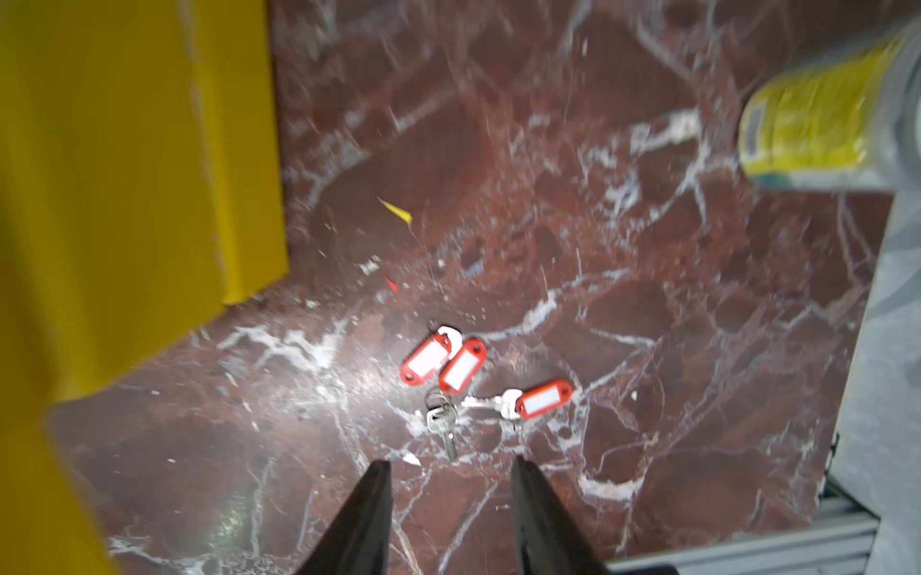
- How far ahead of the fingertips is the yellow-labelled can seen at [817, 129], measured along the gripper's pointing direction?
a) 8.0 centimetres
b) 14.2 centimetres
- b
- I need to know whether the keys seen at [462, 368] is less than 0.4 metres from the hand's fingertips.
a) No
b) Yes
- b
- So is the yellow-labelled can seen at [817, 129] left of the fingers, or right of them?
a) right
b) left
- a
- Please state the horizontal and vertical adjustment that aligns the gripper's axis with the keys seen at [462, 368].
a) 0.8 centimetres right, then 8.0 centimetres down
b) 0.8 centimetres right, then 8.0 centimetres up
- a
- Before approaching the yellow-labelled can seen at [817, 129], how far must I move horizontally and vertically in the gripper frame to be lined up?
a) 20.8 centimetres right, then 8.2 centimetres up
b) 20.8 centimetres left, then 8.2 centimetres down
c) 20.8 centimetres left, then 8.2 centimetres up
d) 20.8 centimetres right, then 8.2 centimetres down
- a
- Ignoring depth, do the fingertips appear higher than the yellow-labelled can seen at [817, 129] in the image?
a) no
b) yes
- a
